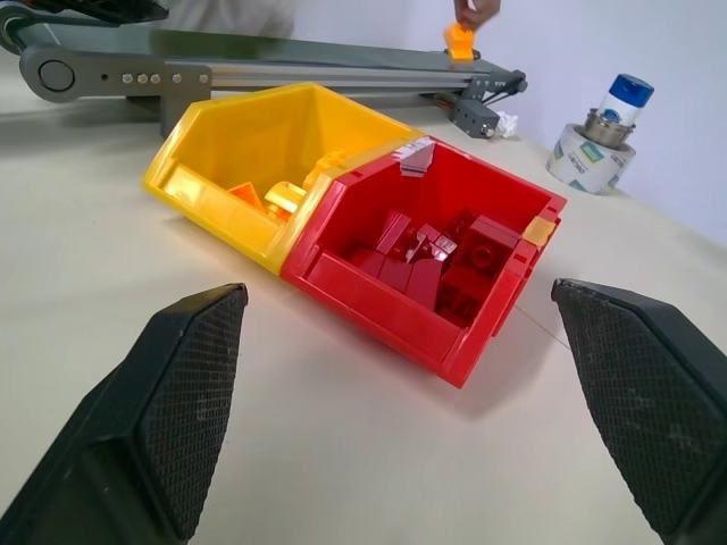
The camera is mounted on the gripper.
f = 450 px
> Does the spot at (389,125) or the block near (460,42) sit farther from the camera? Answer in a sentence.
In terms of distance to the camera, between the spot at (389,125) and the block near (460,42) the larger belongs to the block near (460,42).
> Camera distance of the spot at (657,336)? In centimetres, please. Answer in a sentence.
The spot at (657,336) sits 7.1 cm from the camera.
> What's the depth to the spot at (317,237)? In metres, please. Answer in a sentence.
Looking through the camera, the spot at (317,237) is about 0.248 m away.
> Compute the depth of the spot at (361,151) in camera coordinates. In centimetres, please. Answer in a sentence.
From the viewpoint of this photo, the spot at (361,151) is 36.8 cm away.
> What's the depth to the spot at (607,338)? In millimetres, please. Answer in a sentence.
In camera coordinates, the spot at (607,338) has a depth of 82 mm.
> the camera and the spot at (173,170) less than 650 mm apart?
yes
